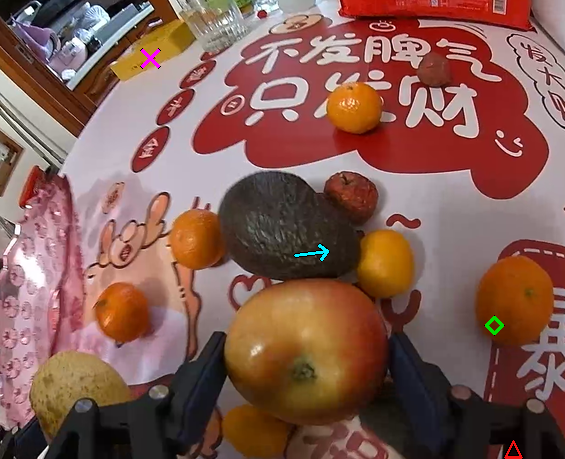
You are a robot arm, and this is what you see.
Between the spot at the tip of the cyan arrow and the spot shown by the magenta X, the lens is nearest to the spot at the tip of the cyan arrow.
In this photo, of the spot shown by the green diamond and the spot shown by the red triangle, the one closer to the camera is the spot shown by the red triangle.
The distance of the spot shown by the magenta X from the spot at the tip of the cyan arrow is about 0.53 meters.
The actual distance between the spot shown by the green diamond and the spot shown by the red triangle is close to 0.07 meters.
